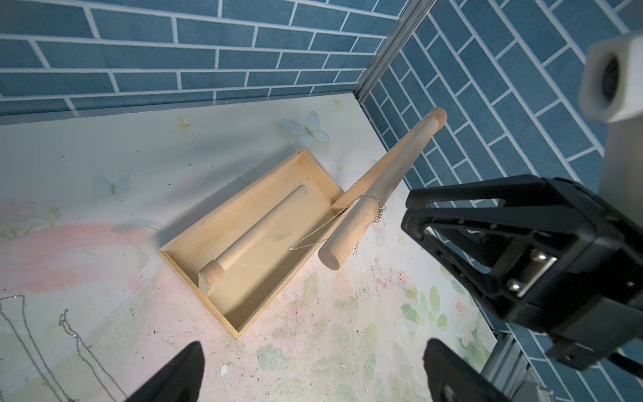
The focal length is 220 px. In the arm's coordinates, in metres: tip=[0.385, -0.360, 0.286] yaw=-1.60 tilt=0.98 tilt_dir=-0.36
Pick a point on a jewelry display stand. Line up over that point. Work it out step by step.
Jewelry display stand: at (265, 285)
Going straight down, the gripper lands at: (233, 333)
Offset right in the image ≈ 0.041 m
Offset up in the image ≈ 0.063 m
Image right, in the arm's axes = (cos(yaw), sin(yaw)) = (cos(-1.60), sin(-1.60)) = (-0.029, -1.000)
Image up, in the arm's axes = (-sin(yaw), cos(yaw)) = (1.000, -0.029)
Move = offset right * image right + offset up * image up = 0.041 * (-0.029, -1.000) + 0.063 * (1.000, -0.029) = (0.062, -0.043) m
Goal = tip + move = (0.385, -0.360) + (0.062, -0.043) = (0.447, -0.403) m
Length of the move = sqrt(0.062^2 + (-0.043)^2) = 0.075 m
Lined up before the move (within 0.02 m)? 0.075 >= 0.02, so no
